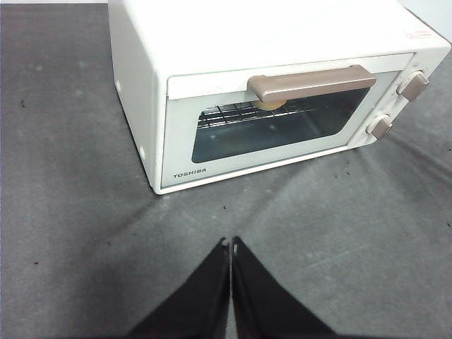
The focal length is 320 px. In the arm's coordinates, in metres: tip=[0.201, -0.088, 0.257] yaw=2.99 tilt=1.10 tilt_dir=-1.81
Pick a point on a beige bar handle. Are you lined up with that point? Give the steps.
Beige bar handle: pixel (300, 85)
Where the gripper would land, going straight down: below the picture
Error right in the picture ≈ 0.071 m
Error up in the picture ≈ 0.187 m
Picture right, in the arm's axes = (cos(yaw), sin(yaw)) = (cos(2.99), sin(2.99)) = (-0.989, 0.151)
Picture up, in the arm's axes = (-sin(yaw), cos(yaw)) = (-0.151, -0.989)
Move = error right * picture right + error up * picture up = 0.071 * (-0.989, 0.151) + 0.187 * (-0.151, -0.989) = (-0.098, -0.174) m
Target = tip + move = (0.201, -0.088) + (-0.098, -0.174) = (0.103, -0.262) m
Distance to move = sqrt((-0.098)^2 + (-0.174)^2) = 0.200 m
Lined up (within 0.02 m)? 0.200 >= 0.02, so no
